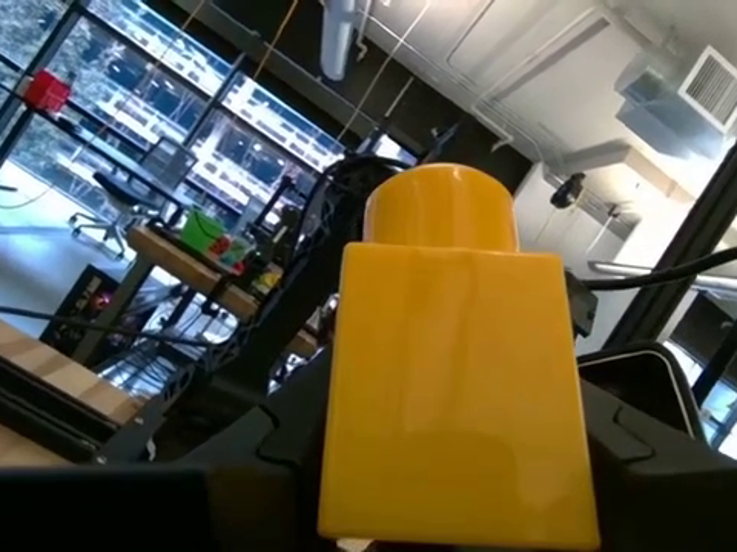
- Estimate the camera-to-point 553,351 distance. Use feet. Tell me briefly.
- The distance between the lens and point 553,351 is 0.2 ft.
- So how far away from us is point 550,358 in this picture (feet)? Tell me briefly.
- Looking through the camera, point 550,358 is about 0.2 ft away.
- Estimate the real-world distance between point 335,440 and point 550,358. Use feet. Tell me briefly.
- The 3D distance between point 335,440 and point 550,358 comes to 0.1 ft.
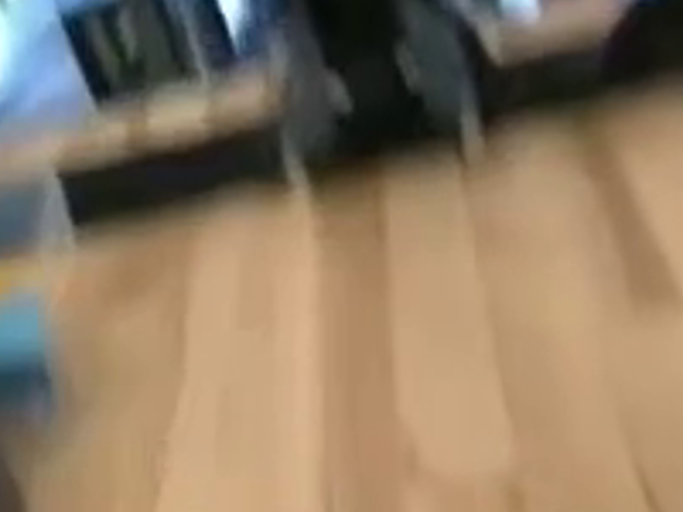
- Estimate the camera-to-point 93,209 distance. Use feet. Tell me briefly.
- The distance between the lens and point 93,209 is 2.4 ft.
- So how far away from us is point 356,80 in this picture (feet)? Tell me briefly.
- Looking through the camera, point 356,80 is about 2.2 ft away.
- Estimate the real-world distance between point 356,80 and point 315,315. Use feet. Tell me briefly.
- The 3D distance between point 356,80 and point 315,315 comes to 0.6 ft.
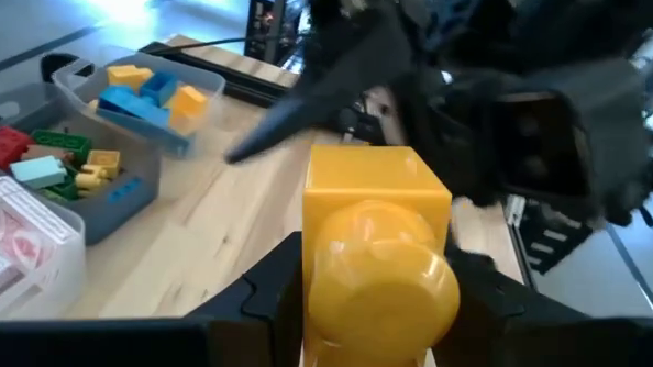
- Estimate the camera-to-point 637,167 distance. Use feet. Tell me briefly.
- The distance between the lens and point 637,167 is 0.4 ft.
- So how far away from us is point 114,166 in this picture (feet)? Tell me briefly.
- Looking through the camera, point 114,166 is about 1.5 ft away.
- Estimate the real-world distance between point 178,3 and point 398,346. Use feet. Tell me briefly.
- The 3D distance between point 178,3 and point 398,346 comes to 12.7 ft.
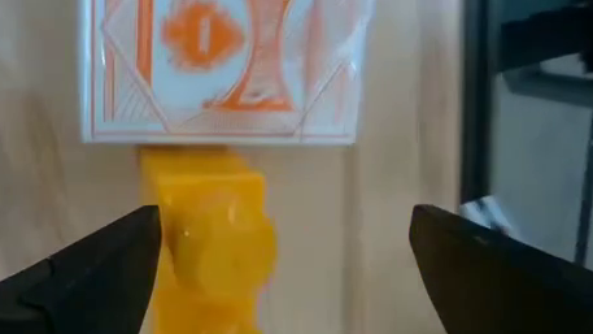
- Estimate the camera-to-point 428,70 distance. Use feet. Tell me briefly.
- The distance between the lens and point 428,70 is 0.6 ft.
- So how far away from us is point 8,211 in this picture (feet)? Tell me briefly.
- Looking through the camera, point 8,211 is about 0.4 ft away.
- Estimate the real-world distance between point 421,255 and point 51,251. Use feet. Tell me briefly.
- The 3D distance between point 421,255 and point 51,251 comes to 0.4 ft.
